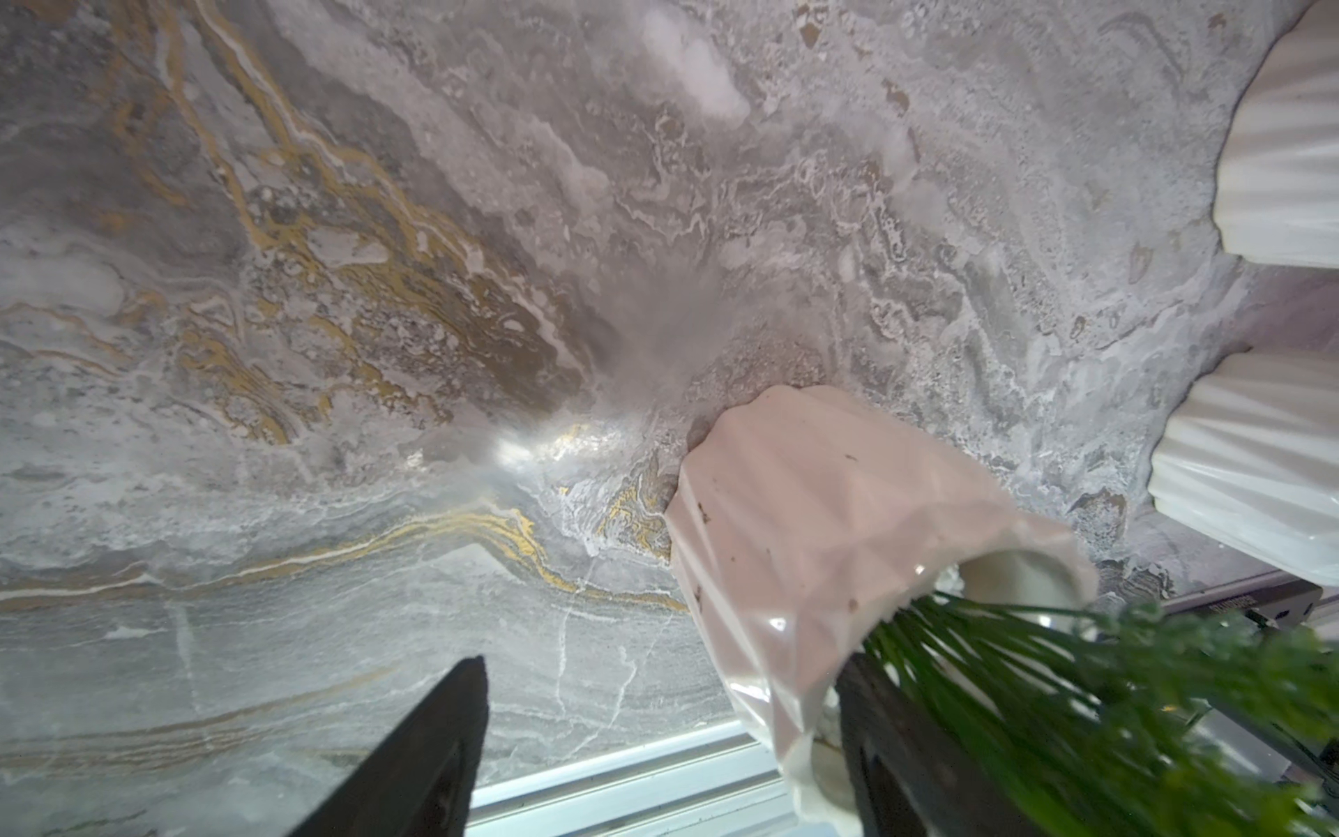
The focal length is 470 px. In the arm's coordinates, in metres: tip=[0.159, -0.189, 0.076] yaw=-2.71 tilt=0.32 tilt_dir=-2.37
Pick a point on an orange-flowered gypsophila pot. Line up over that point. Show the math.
Orange-flowered gypsophila pot: at (818, 522)
Where the gripper would land: (603, 503)
Gap right in the image ≈ 0.039 m
Gap up in the image ≈ 0.022 m (measured parallel to the ground, though from here the point appears below the landing spot)
Image right, in the arm's axes = (cos(yaw), sin(yaw)) = (cos(-2.71), sin(-2.71)) = (-0.908, -0.418)
Image up, in the arm's axes = (-sin(yaw), cos(yaw)) = (0.418, -0.908)
Move = gap right × image right + gap up × image up = 0.039 × (-0.908, -0.418) + 0.022 × (0.418, -0.908) = (-0.026, -0.036) m
New position = tip + move = (0.159, -0.189) + (-0.026, -0.036) = (0.133, -0.225) m
Distance to move = √((-0.026)² + (-0.036)²) = 0.044 m
Lined up already (within 0.02 m)? 0.044 ≥ 0.02, so no
